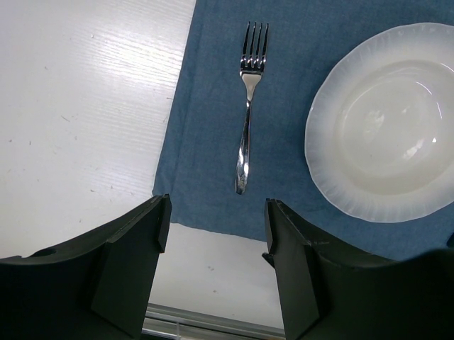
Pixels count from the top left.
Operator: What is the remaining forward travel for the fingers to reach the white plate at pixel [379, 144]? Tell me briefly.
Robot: About 5.9 in along the axis.
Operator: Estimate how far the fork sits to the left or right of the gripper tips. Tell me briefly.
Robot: For the fork: 1.3 in to the right.
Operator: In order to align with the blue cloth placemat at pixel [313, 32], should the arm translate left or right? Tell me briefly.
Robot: Confirmed: right.
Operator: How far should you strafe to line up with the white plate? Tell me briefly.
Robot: Approximately 7.2 in to the right.
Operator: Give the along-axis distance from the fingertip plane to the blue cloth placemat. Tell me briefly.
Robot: Still 8.5 in.
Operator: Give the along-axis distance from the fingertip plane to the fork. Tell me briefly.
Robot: 7.8 in in the pointing direction.
